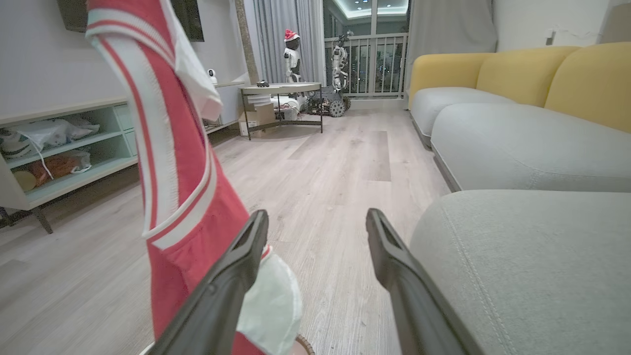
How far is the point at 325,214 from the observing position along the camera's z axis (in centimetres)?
111.9

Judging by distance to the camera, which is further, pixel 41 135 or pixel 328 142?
pixel 328 142

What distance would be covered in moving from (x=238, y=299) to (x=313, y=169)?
1537 mm

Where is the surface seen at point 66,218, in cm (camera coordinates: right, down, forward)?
(-129.2, 20.7, 124.1)

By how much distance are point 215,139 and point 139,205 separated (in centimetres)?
130.4

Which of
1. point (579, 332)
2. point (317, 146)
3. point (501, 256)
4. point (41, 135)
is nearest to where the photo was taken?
point (579, 332)

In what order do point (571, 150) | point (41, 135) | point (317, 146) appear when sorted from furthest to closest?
point (317, 146) → point (41, 135) → point (571, 150)

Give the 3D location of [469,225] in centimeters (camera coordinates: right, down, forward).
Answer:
(25.8, 7.9, 41.2)

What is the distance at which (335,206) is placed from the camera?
3.850 feet

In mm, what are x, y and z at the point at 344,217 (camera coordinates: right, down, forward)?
(128, 173, 1087)

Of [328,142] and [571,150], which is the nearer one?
[571,150]

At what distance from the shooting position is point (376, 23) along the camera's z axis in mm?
3540

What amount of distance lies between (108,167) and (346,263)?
1401 mm

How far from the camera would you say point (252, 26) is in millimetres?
3185

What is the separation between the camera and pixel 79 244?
1018mm

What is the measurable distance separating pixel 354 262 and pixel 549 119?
0.993 metres

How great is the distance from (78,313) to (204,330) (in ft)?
3.265

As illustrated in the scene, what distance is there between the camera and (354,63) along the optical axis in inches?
149.73

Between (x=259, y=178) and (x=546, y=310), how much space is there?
1.418 m

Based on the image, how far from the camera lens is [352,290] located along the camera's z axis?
727mm

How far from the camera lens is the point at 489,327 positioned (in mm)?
268

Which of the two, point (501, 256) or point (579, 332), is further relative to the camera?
point (501, 256)

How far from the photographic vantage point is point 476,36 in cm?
290.7
